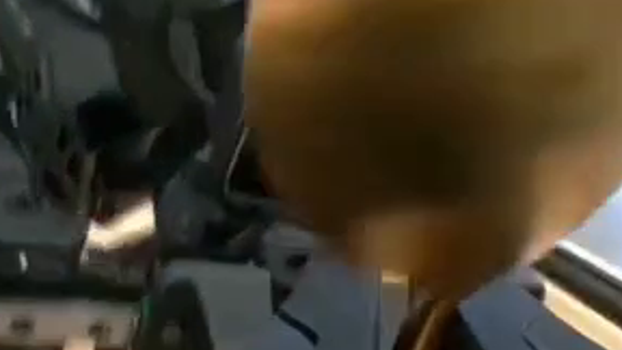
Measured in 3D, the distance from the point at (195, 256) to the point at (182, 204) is 24 mm.
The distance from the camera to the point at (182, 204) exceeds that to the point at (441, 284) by 155 mm.
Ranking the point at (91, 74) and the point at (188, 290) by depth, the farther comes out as the point at (91, 74).
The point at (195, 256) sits 211 mm from the camera.
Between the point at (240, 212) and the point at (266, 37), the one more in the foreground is the point at (266, 37).
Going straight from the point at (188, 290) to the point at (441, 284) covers 120 mm.
